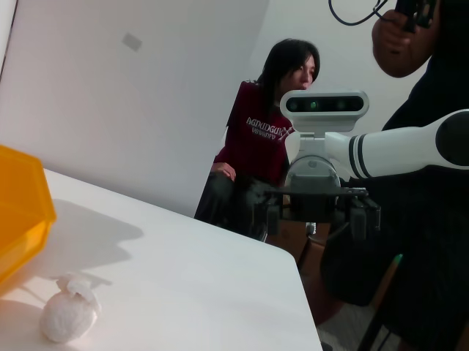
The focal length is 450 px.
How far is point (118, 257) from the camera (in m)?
0.60
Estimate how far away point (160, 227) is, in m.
0.74
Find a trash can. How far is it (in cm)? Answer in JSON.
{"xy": [22, 212], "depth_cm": 49.9}
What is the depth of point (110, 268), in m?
0.57
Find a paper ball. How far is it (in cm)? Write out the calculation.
Position in the image: (69, 315)
Edges: (48, 300), (95, 322)
Span in the image = sqrt((95 - 48)^2 + (322 - 300)^2) = 52 px
True span ≈ 4.6 cm
Distance = focal length * true span / span in the image = 450 * 4.6 / 52 = 39.8 cm
